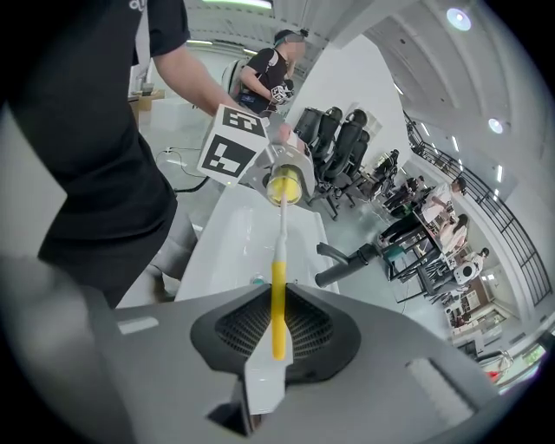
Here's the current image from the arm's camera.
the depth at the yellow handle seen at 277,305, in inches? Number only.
3.8
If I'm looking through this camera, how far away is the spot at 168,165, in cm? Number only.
126.8
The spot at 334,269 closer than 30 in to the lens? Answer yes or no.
Yes.
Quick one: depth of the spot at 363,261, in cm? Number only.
23.8
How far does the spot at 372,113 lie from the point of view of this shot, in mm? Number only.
2308
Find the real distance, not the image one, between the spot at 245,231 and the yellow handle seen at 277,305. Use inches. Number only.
11.5
